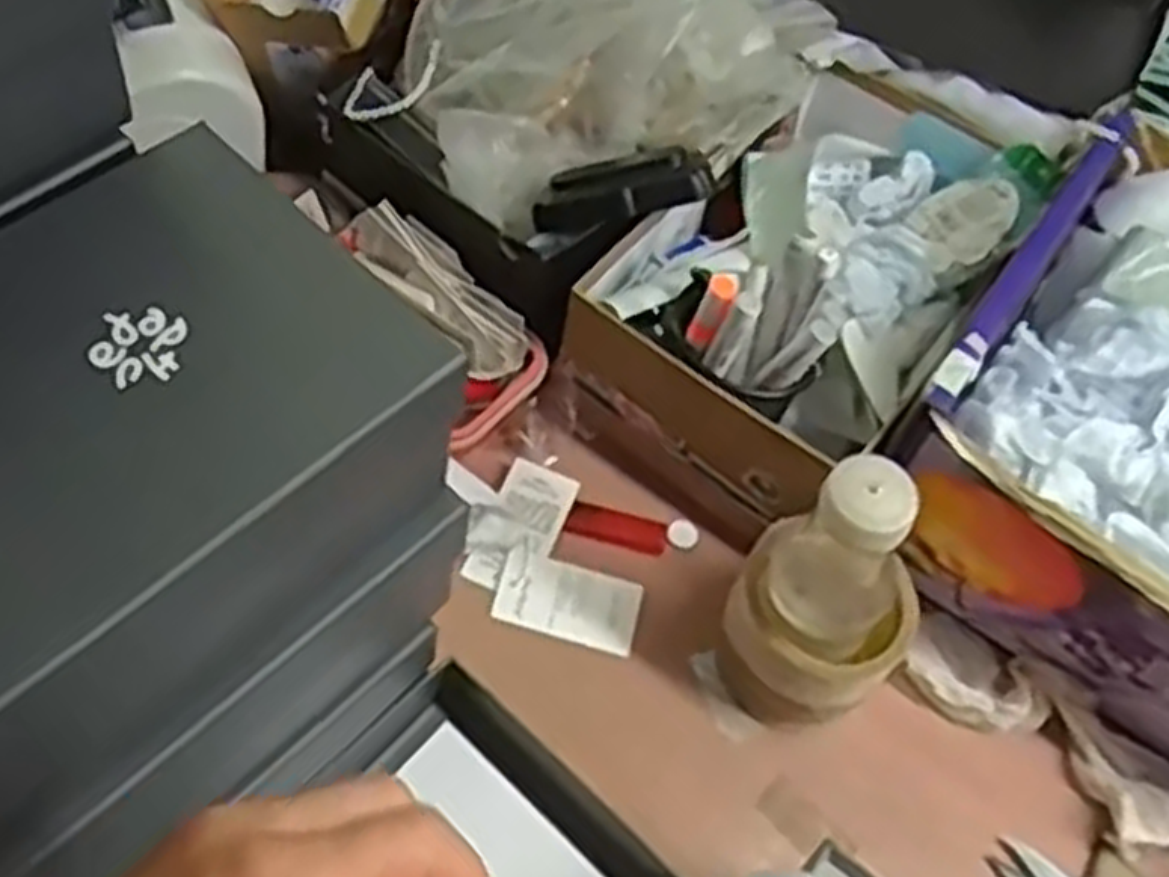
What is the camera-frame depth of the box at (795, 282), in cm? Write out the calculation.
Edges: (923, 115), (663, 450)
Real span across the line of sight ~ 26.8 cm
Span in pixels = sqrt((923 - 663)**2 + (450 - 115)**2) = 424 px
Focal length ~ 1190 px
Depth = focal length * real span / span in pixels = 1190 * 26.8 / 424 = 75.2 cm
